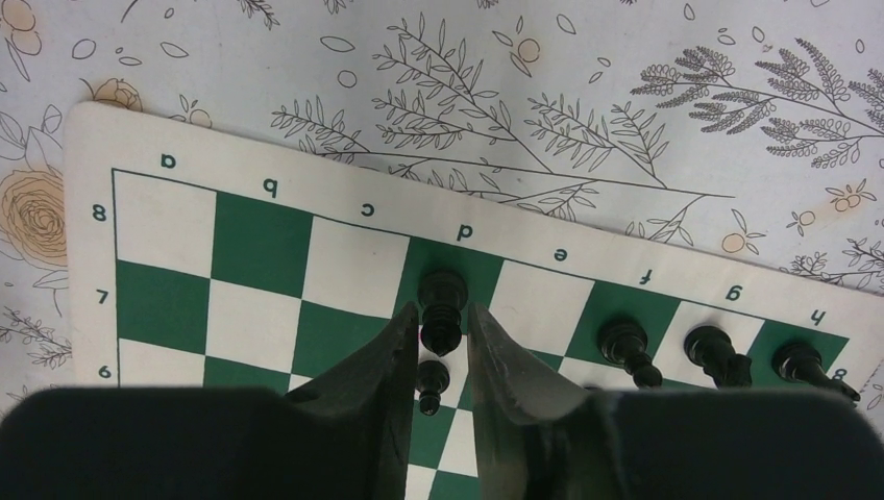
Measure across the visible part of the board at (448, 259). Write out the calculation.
Physical span: about 28.3 cm
Edges: (68, 243), (790, 275)
Span in the image = sqrt((790 - 68)^2 + (275 - 243)^2) = 723 px
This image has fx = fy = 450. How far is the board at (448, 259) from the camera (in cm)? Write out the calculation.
Distance = focal length * physical span / span in the image = 450 * 28.3 / 723 = 17.6 cm
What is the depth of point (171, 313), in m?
0.18
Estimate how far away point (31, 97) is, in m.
0.16
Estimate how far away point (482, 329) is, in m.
0.12
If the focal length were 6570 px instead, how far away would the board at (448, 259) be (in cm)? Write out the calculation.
Distance = focal length * physical span / span in the image = 6570 * 28.3 / 723 = 257.2 cm
